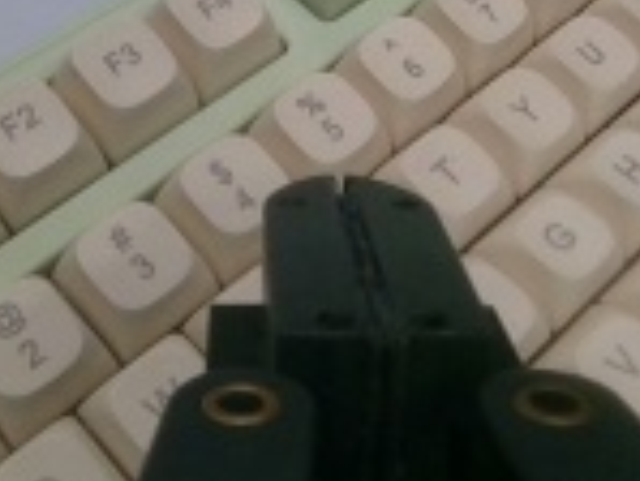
The extra depth of the point at column 294, row 109 over the point at column 414, row 362 is 7.1 cm.
From where the picture was taken, the point at column 530, row 474 is about 6.3 cm away.
The point at column 534, row 431 is at a depth of 6.7 cm.
Depth-wise, of the point at column 10, row 45 and the point at column 307, row 350, the nearer is the point at column 307, row 350.
